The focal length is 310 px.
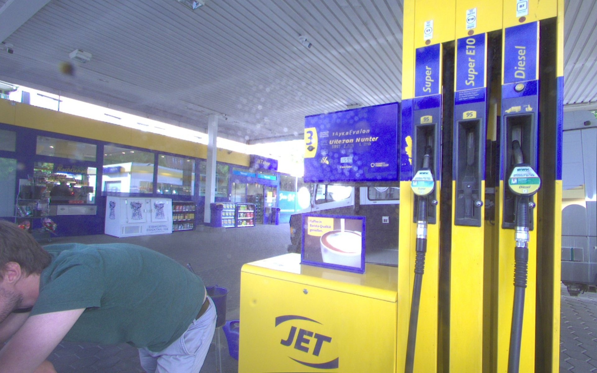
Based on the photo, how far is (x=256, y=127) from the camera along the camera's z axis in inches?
568

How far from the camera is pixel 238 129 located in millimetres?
14907

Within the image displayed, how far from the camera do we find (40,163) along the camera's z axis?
8.60 metres

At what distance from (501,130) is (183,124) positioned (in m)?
14.6

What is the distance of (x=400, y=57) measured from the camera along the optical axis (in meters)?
1.18

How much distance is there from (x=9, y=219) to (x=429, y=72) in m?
10.6

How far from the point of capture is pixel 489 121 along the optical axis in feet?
4.08

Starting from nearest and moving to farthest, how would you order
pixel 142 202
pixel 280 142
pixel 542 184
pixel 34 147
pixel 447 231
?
pixel 542 184 < pixel 447 231 < pixel 34 147 < pixel 142 202 < pixel 280 142

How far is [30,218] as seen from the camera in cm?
777

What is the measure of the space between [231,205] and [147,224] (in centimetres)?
432

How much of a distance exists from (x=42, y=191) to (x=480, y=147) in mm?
9774

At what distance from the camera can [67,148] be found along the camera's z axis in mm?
11489

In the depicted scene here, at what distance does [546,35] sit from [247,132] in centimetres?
1512

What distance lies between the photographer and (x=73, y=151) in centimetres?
1227

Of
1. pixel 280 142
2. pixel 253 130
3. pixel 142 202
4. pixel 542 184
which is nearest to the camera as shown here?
pixel 542 184

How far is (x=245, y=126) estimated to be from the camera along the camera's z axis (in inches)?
563

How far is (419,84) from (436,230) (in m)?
4.15

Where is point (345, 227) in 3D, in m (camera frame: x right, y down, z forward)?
(0.85, 0.62, 5.58)

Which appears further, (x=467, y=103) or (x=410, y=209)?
(x=410, y=209)

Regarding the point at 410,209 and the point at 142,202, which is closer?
the point at 410,209

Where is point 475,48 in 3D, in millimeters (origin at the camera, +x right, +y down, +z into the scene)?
(614, -482, 1061)

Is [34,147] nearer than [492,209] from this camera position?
No

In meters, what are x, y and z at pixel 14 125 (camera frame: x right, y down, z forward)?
(-7.43, -1.67, 7.97)
